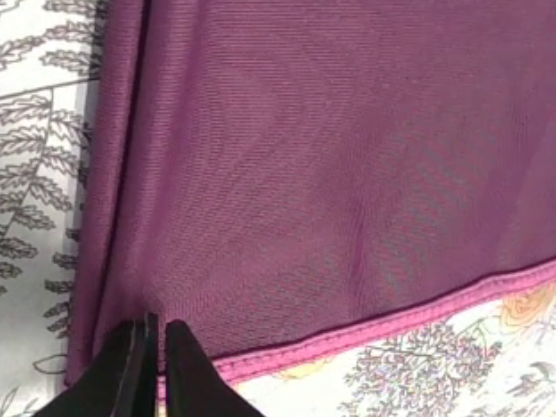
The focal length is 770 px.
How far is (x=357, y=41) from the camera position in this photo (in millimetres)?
153

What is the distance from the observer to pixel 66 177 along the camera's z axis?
122 mm

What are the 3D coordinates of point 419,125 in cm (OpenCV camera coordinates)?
(3.1, -1.9, 18.1)

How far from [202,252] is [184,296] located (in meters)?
0.010

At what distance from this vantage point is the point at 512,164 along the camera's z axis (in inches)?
8.56

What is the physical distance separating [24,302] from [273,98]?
0.193ft

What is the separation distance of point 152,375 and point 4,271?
0.031 metres

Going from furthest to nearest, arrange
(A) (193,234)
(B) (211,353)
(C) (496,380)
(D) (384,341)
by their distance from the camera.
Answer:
1. (C) (496,380)
2. (D) (384,341)
3. (B) (211,353)
4. (A) (193,234)

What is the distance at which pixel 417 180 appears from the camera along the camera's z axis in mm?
191

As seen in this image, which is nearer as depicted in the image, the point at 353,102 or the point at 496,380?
the point at 353,102

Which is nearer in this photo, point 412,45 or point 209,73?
point 209,73

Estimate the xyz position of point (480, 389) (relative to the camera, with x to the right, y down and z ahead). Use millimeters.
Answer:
(70, 64, 280)

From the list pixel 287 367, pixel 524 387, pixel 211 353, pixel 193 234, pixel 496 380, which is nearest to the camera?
pixel 193 234

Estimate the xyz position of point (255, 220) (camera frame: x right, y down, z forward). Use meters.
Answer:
(-0.005, 0.002, 0.158)

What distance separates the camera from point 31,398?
0.139 metres

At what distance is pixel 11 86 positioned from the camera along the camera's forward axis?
109mm

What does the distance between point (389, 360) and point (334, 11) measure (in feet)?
0.380

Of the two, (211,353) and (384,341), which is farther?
(384,341)

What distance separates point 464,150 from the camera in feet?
0.651

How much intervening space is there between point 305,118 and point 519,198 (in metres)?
0.100

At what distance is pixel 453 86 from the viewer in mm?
183

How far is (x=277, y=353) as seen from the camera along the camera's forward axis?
18.5 centimetres

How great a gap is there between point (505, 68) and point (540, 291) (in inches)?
4.21
